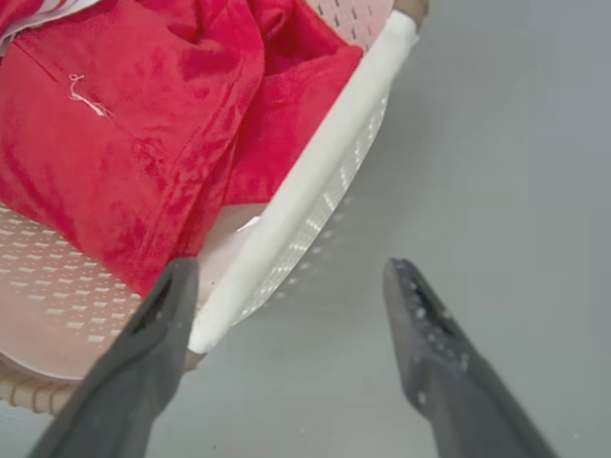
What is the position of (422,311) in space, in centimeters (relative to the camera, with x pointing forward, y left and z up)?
(9.1, -2.2, -1.6)

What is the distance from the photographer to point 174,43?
252mm

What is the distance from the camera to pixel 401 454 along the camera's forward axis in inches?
10.86

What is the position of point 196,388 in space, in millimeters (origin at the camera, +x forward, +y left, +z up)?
(301, 72, -105)

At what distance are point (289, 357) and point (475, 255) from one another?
13.0 centimetres

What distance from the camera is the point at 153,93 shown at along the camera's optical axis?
9.98 inches

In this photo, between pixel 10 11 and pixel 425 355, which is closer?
pixel 425 355

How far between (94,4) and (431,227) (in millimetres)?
240

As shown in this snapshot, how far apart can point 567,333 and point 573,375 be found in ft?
0.08

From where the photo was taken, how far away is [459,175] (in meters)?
0.29

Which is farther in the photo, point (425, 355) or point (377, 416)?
point (377, 416)

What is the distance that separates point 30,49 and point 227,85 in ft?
0.41

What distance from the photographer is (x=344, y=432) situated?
283 millimetres

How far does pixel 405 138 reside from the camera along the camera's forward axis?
0.979ft

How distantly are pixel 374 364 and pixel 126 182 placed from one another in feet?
0.59

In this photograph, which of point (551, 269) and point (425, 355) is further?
point (551, 269)

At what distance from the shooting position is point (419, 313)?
0.299 ft

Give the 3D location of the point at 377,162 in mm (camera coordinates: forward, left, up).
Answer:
(299, -45, 42)

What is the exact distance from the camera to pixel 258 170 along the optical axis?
264 millimetres

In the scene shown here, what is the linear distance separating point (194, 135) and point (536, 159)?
0.652ft

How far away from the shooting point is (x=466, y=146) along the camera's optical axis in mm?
292
